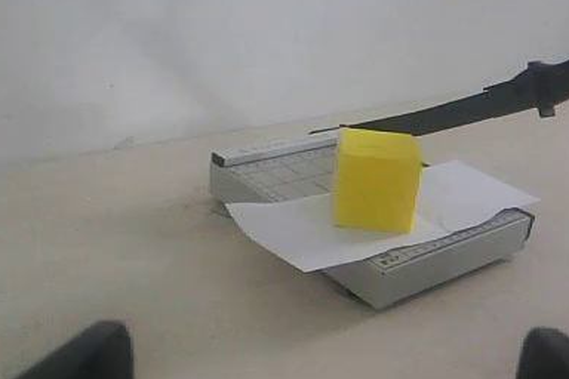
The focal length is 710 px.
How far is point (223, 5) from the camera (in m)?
0.736
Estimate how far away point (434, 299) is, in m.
0.543
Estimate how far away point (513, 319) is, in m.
0.529
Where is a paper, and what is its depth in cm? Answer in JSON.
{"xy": [460, 197], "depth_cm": 62.4}
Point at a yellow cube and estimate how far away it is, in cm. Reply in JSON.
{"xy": [377, 162], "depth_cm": 53.0}
